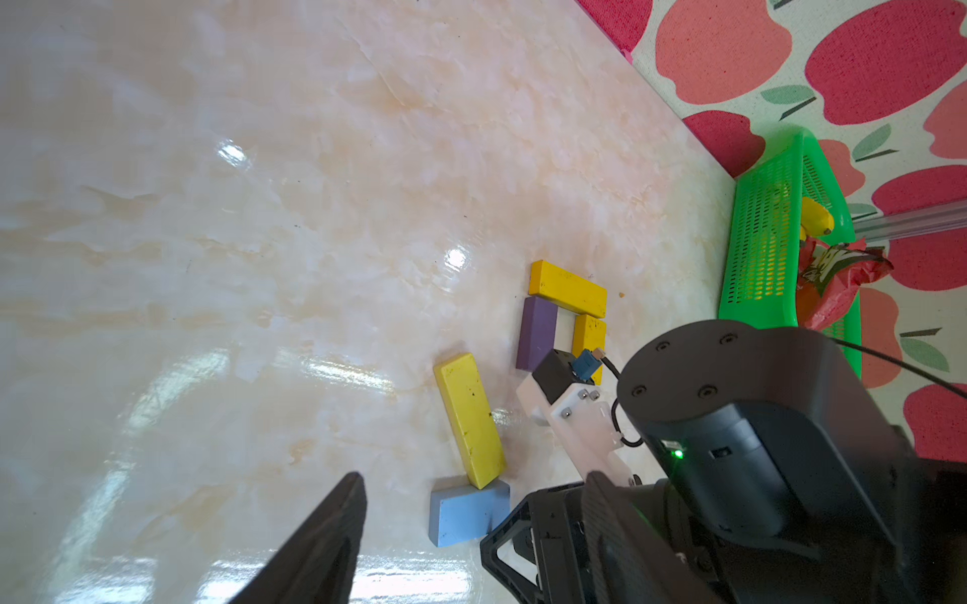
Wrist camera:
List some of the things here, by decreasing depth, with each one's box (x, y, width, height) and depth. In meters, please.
- yellow fruit: [801, 197, 34, 40]; 0.472 m
- green plastic basket: [719, 130, 143, 214]; 0.458 m
- red plastic package: [796, 238, 97, 93]; 0.427 m
- yellow block: [572, 315, 34, 71]; 0.328 m
- yellow block: [529, 260, 78, 59]; 0.318 m
- purple block: [516, 296, 42, 75]; 0.293 m
- blue block: [429, 479, 81, 68]; 0.233 m

